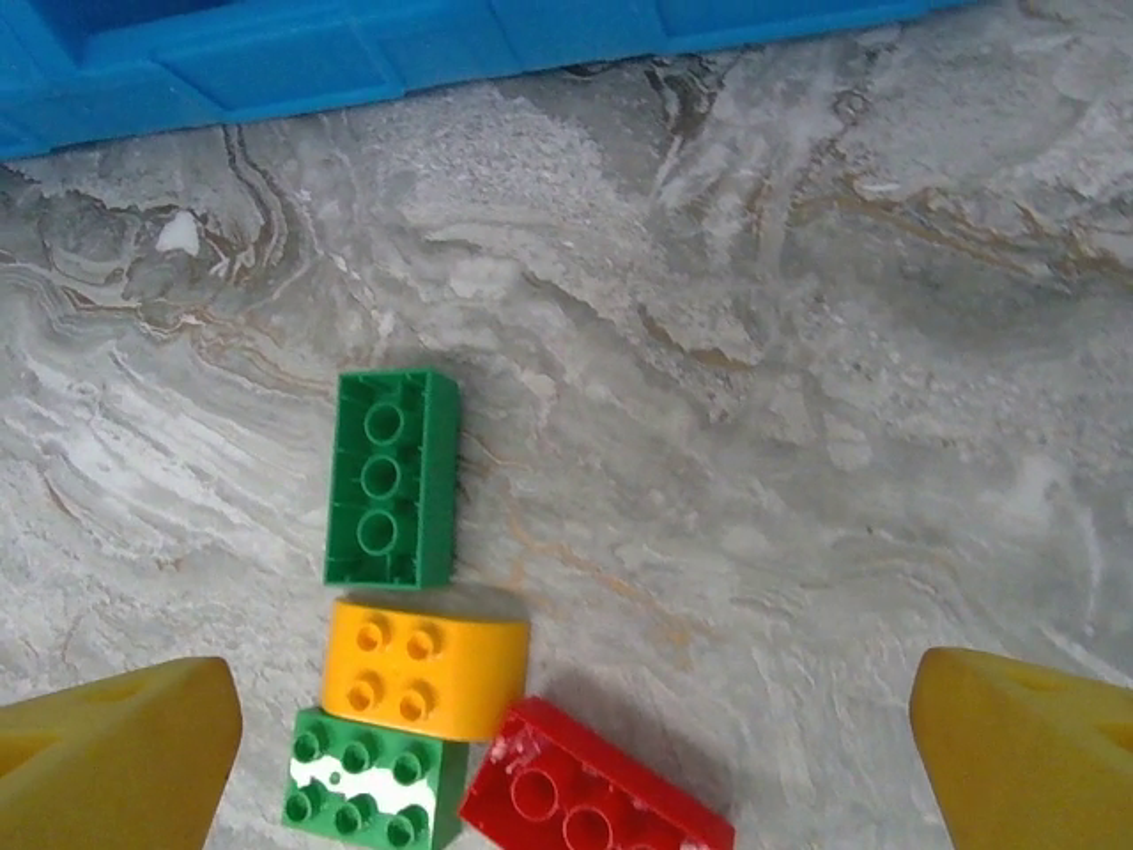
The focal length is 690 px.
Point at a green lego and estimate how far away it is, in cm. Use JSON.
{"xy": [392, 526], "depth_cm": 20.9}
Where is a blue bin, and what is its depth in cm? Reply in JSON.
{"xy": [92, 69], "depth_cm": 22.0}
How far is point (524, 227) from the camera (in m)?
0.229
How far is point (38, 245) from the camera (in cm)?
29.1
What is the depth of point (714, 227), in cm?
21.1
